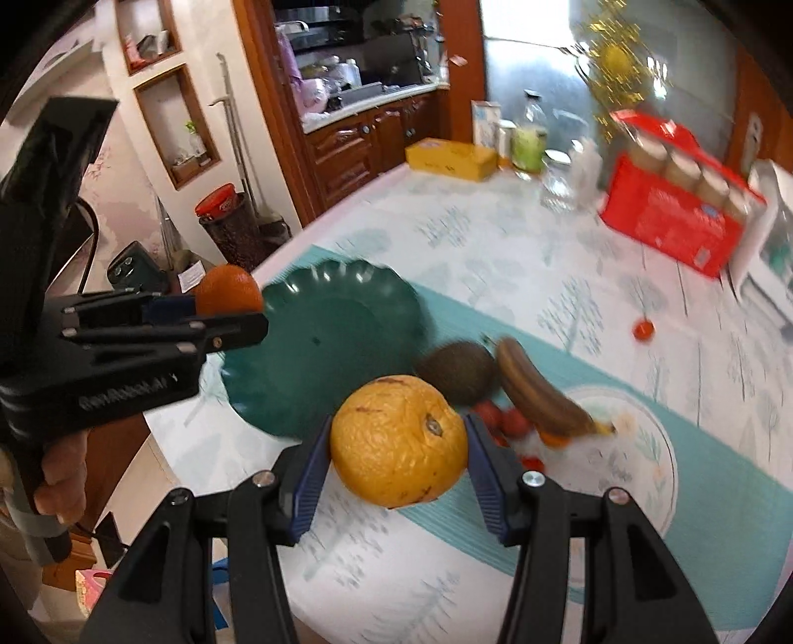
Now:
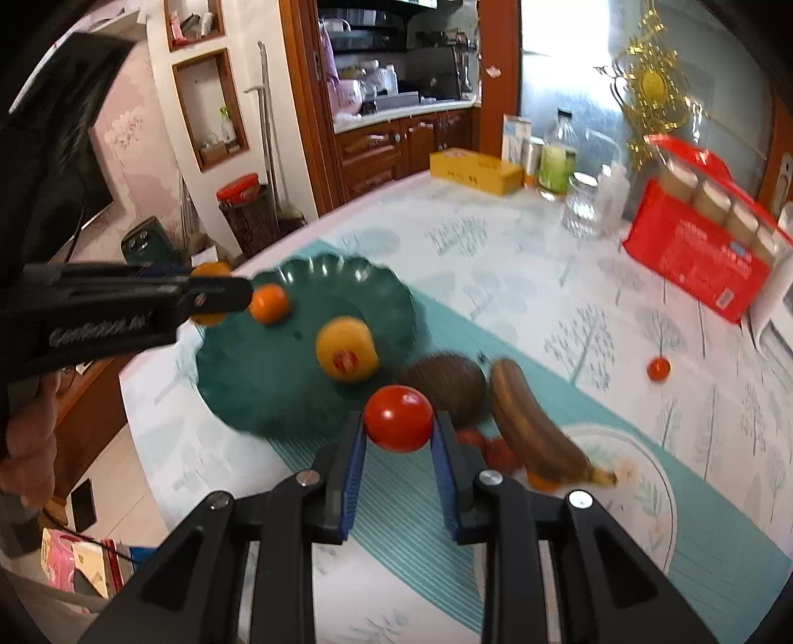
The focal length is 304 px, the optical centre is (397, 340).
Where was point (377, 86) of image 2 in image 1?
[340, 81]
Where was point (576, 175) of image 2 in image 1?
[549, 153]
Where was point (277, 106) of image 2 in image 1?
[244, 114]
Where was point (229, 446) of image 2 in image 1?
[271, 453]
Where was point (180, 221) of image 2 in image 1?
[161, 241]
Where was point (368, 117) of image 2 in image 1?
[335, 113]
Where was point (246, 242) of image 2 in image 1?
[231, 253]
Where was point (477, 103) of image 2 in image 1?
[440, 85]
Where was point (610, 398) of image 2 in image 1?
[603, 361]
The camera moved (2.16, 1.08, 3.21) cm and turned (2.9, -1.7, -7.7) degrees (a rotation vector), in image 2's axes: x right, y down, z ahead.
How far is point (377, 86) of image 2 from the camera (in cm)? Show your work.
In image 1: (340, 81)
Lens distortion: too large to triangulate
Estimated depth ≈ 117.2 cm
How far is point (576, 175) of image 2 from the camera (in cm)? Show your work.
In image 1: (549, 153)
Lens distortion: too large to triangulate
Estimated depth ≈ 46.7 cm
